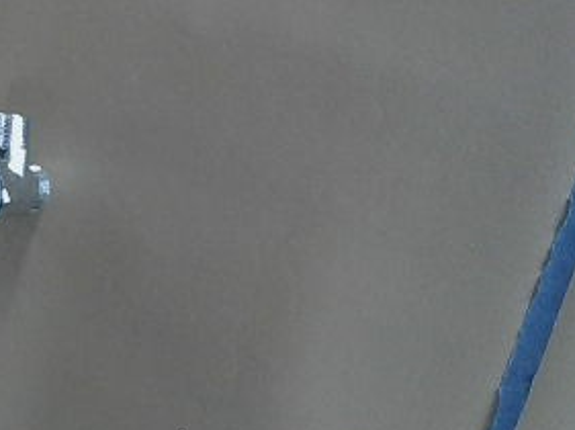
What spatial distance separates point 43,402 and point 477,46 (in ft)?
0.686

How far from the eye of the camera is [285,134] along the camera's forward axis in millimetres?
350

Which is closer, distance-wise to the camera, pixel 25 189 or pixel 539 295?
pixel 25 189

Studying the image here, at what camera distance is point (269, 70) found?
1.146ft

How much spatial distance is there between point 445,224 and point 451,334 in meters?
0.040

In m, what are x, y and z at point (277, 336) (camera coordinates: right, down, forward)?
(-0.004, 0.045, 0.354)

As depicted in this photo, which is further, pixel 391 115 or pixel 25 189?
pixel 391 115

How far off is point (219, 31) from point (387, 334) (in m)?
0.127

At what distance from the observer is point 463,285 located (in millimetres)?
350

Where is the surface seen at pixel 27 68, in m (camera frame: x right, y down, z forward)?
(-0.100, -0.056, 0.354)

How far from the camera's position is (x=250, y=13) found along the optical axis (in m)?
0.348

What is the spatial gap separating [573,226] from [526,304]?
32 mm

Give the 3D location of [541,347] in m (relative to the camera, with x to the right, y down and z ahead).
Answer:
(0.089, 0.046, 0.350)

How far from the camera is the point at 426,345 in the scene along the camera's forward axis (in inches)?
13.86

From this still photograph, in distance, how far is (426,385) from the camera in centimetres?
35.3

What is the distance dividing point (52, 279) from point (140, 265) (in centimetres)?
3.5

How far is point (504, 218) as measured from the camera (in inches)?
13.71

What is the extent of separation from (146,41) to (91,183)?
0.189ft

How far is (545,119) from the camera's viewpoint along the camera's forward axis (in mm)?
346

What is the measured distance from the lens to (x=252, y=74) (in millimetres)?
350
